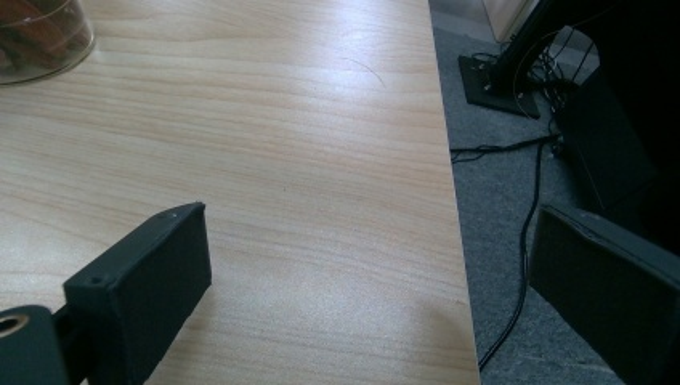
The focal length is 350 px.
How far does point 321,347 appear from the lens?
0.326 feet

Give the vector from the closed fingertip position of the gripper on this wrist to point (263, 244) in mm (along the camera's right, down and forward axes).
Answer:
(-34, 11, 2)

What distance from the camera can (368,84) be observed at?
0.174 metres

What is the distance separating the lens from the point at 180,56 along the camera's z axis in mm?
159

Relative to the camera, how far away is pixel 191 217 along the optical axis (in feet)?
0.256

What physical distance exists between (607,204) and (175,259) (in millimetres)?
1114

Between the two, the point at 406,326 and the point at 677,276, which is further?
the point at 406,326

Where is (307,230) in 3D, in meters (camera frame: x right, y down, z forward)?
(-0.011, 0.013, 0.120)

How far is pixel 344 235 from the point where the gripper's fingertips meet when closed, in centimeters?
1.4

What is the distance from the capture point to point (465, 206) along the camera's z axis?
0.972 metres

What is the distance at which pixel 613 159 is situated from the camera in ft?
3.002

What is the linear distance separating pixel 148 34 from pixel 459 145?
3.489 ft

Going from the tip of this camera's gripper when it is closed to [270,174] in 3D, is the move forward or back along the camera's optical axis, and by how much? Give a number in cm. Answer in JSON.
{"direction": "forward", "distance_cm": 1.8}

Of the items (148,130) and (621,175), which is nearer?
(148,130)

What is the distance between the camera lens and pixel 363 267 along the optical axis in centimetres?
11.6

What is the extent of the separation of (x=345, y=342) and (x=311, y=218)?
0.042 metres

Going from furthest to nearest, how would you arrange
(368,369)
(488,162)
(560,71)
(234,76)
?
(560,71) > (488,162) > (234,76) > (368,369)

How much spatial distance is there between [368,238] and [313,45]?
4.50 inches

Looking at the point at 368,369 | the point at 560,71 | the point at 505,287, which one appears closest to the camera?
the point at 368,369

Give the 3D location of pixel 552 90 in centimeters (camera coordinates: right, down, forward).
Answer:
(82.7, -39.4, 134.4)

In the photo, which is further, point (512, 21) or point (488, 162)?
point (512, 21)

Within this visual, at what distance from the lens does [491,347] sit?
0.756 meters

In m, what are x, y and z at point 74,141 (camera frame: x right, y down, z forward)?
(-0.094, -0.018, 0.123)

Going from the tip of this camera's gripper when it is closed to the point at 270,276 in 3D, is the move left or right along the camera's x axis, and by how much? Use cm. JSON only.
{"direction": "left", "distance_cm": 3.0}

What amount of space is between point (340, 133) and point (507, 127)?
1.230 metres

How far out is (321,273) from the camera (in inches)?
4.41

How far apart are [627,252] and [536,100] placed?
1494 mm
